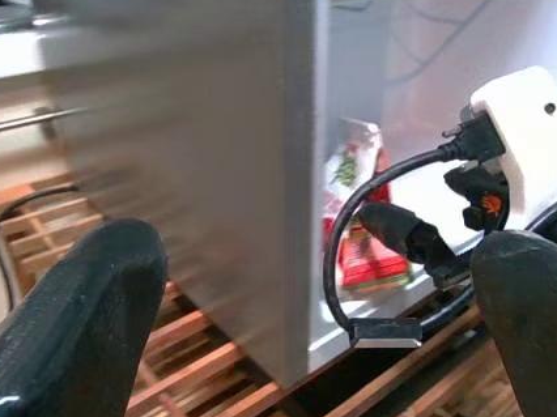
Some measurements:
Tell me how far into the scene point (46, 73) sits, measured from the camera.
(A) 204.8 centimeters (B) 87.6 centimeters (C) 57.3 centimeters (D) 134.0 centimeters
C
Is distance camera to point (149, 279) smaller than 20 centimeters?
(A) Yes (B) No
A
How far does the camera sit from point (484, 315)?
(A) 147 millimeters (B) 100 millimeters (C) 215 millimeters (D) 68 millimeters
B
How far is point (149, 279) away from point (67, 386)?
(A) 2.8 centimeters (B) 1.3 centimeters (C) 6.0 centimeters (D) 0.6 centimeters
A
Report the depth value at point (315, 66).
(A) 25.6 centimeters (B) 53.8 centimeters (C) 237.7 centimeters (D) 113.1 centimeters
A
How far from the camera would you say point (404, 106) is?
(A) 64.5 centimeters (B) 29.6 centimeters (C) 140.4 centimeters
A
